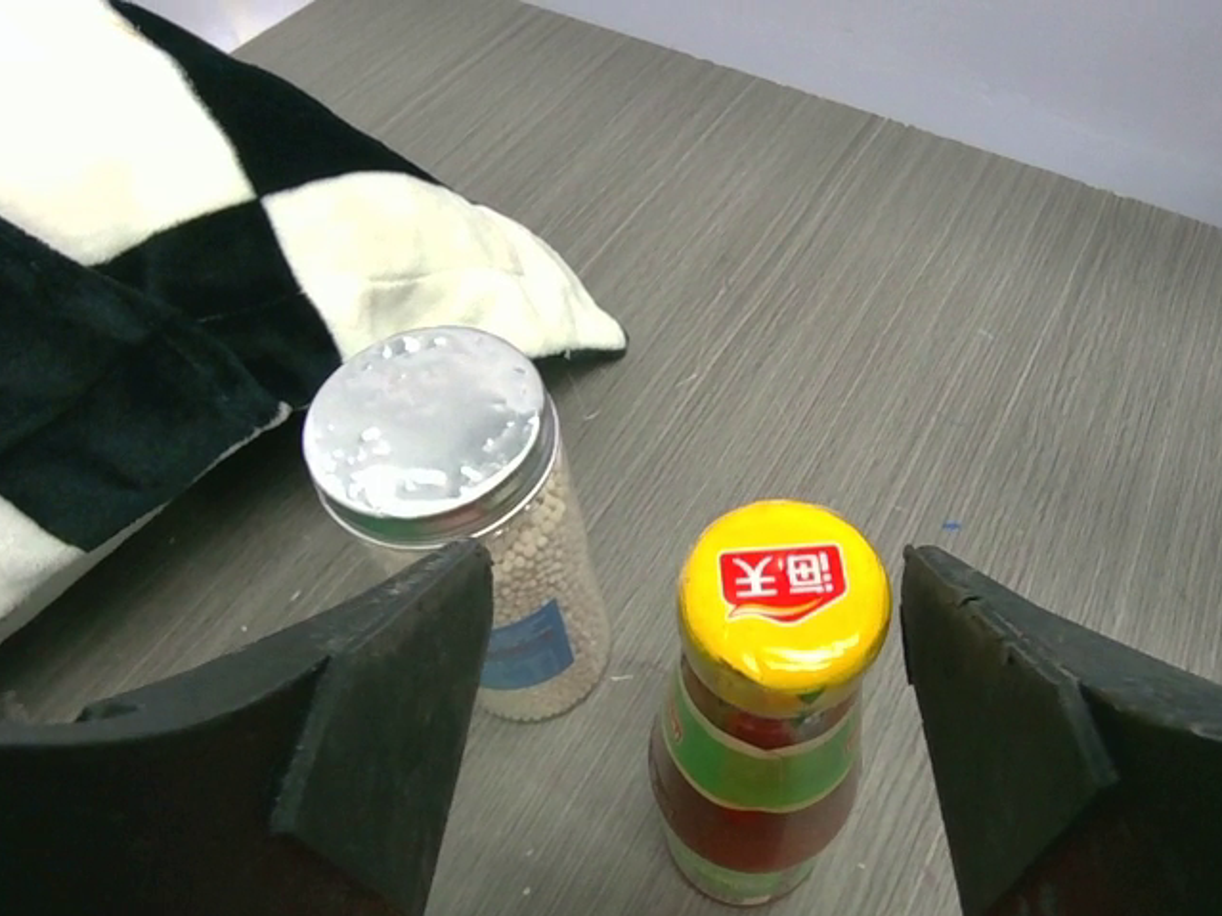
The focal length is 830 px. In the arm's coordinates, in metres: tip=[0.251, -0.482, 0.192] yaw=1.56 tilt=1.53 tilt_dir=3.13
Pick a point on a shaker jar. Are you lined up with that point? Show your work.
Shaker jar: pixel (436, 463)
Going straight down, the gripper lands at: (703, 816)
Offset right in the picture ≈ -0.058 m
Offset up in the picture ≈ 0.036 m
Picture right, in the arm's axes = (cos(yaw), sin(yaw)) = (cos(1.56), sin(1.56)) = (0.011, 1.000)
Picture up, in the arm's axes = (-sin(yaw), cos(yaw)) = (-1.000, 0.011)
Move = offset right · picture right + offset up · picture up = -0.058 · (0.011, 1.000) + 0.036 · (-1.000, 0.011) = (-0.037, -0.058) m
New position = tip + move = (0.251, -0.482) + (-0.037, -0.058) = (0.214, -0.540) m
Distance to move = √((-0.037)² + (-0.058)²) = 0.069 m
Lined up (within 0.02 m)? 0.069 ≥ 0.02, so no
